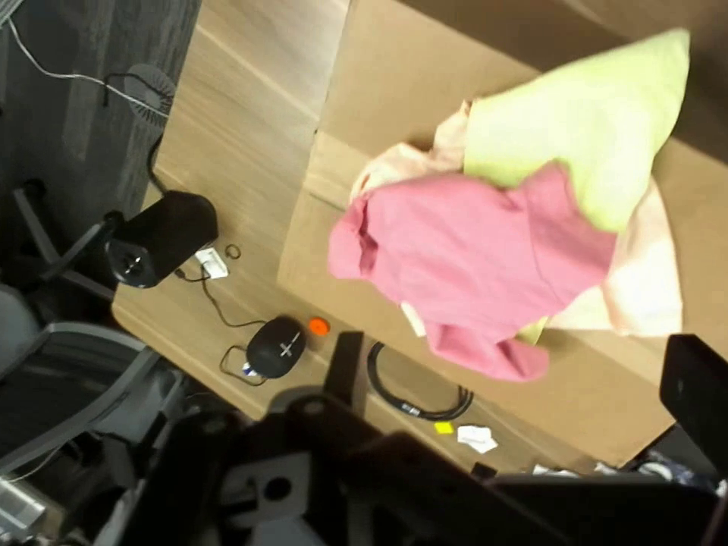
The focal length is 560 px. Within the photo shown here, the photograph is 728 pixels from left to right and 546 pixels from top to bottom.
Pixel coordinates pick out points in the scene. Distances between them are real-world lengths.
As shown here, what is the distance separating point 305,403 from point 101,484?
9.501ft

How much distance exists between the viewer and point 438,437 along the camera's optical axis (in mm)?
1158

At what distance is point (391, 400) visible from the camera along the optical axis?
3.752ft

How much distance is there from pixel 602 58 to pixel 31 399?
6.559 ft

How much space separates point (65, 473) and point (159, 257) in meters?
2.331

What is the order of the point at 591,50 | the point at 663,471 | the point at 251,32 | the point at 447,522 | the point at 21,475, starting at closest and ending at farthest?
the point at 447,522 < the point at 591,50 < the point at 251,32 < the point at 663,471 < the point at 21,475

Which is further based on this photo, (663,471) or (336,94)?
(663,471)

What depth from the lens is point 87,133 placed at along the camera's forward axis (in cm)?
230.1

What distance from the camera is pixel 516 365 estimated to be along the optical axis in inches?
20.95

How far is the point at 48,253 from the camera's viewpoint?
260.0 centimetres

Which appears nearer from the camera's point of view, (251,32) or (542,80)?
(542,80)

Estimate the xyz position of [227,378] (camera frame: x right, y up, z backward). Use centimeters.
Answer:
(-32.4, -25.1, -135.7)

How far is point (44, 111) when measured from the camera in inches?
91.96

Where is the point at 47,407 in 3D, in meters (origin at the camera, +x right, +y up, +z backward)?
(-0.979, -0.420, -1.817)

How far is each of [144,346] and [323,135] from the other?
160.9cm

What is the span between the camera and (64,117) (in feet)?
7.554

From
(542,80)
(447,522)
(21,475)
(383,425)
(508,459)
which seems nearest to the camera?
(447,522)

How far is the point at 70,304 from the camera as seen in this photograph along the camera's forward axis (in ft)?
8.902

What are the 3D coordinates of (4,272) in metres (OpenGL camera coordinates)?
(-1.674, 0.001, -2.762)

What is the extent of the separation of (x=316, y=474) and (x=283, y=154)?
0.859m

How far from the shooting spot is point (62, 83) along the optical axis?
2213mm

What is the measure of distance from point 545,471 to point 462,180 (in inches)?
32.64

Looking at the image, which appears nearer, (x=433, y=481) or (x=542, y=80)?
(x=433, y=481)
